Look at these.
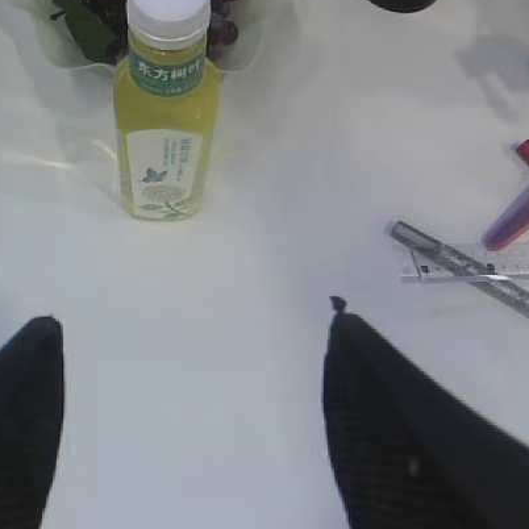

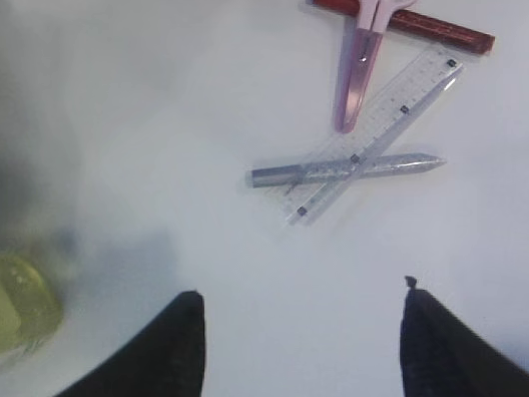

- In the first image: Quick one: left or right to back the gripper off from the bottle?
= right
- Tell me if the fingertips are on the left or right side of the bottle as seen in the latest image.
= right
